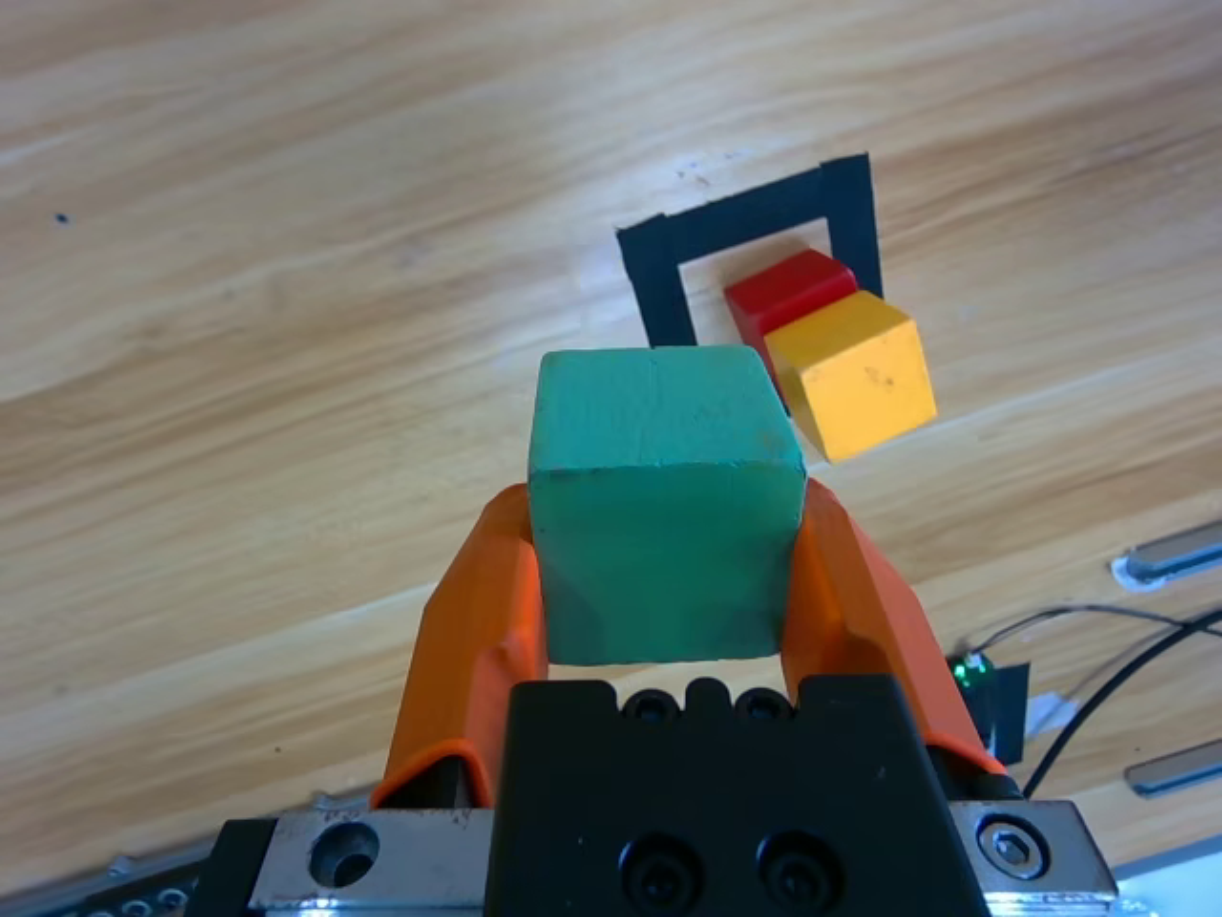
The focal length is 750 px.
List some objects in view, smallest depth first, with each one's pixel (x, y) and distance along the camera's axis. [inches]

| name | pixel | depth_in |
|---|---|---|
| metal bracket | [1026, 856] | 2.8 |
| yellow cube | [852, 373] | 9.6 |
| red cube | [760, 304] | 11.0 |
| black tape square | [839, 191] | 11.6 |

